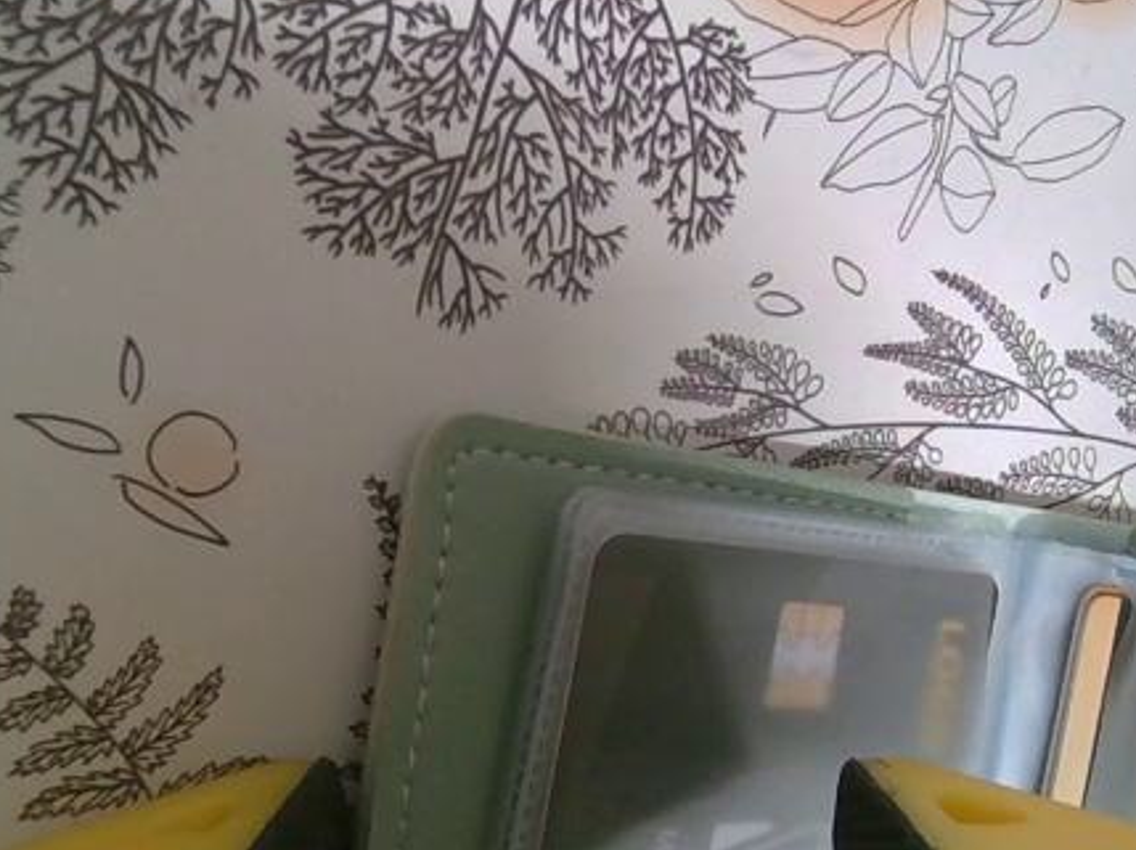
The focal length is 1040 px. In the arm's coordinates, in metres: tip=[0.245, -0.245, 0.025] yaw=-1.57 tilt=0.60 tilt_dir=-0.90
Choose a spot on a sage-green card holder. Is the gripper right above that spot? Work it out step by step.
Sage-green card holder: at (512, 507)
Going straight down, the gripper lands at: (569, 791)
Gap right in the image ≈ -0.004 m
Gap up in the image ≈ 0.027 m
Image right, in the arm's axes = (cos(yaw), sin(yaw)) = (cos(-1.57), sin(-1.57)) = (0.001, -1.000)
Image up, in the arm's axes = (-sin(yaw), cos(yaw)) = (1.000, 0.001)
Move = gap right × image right + gap up × image up = -0.004 × (0.001, -1.000) + 0.027 × (1.000, 0.001) = (0.027, 0.004) m
New position = tip + move = (0.245, -0.245) + (0.027, 0.004) = (0.272, -0.241) m
Length of the move = √(0.027² + 0.004²) = 0.027 m
Lined up (within 0.02 m)? 0.027 ≥ 0.02, so no
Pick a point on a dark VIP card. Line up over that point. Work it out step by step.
Dark VIP card: at (734, 668)
Going straight down, the gripper lands at: (569, 791)
Gap right in the image ≈ 0.018 m
Gap up in the image ≈ 0.009 m
Image right, in the arm's axes = (cos(yaw), sin(yaw)) = (cos(-1.57), sin(-1.57)) = (0.001, -1.000)
Image up, in the arm's axes = (-sin(yaw), cos(yaw)) = (1.000, 0.001)
Move = gap right × image right + gap up × image up = 0.018 × (0.001, -1.000) + 0.009 × (1.000, 0.001) = (0.009, -0.018) m
New position = tip + move = (0.245, -0.245) + (0.009, -0.018) = (0.254, -0.263) m
Length of the move = √(0.009² + (-0.018)²) = 0.02012 m
Lined up already (within 0.02 m)? 0.02012 ≥ 0.02, so no
